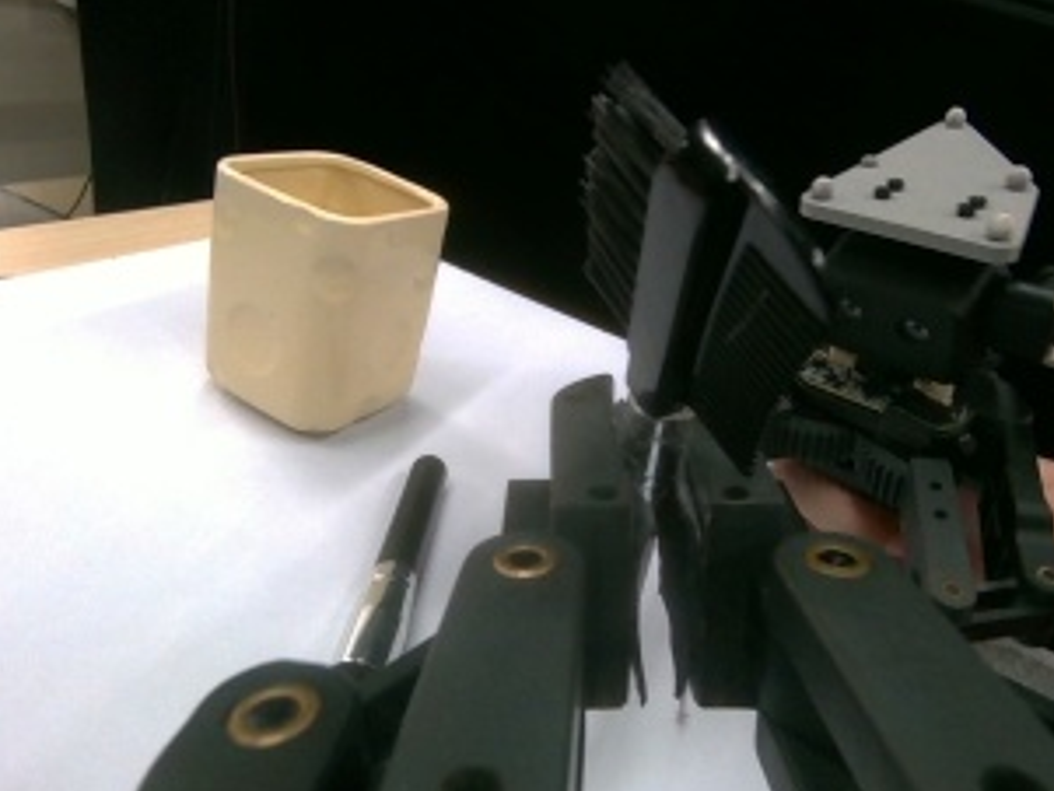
Measure longest side of the cream square cup at (323,288). I need it in m.
Answer: About 0.140 meters.
What's the range from the camera to the cream square cup at (323,288)? I need it in m.
Answer: Approximately 0.311 meters.
Can the hand, opened 0.064 meters, get around the cream square cup at (323,288)?
Answer: no
If you measured straight from the makeup brush at (397,558) to the cream square cup at (323,288) with a ruler, what would you get? I need it in m.
Answer: Looks like 0.115 meters.
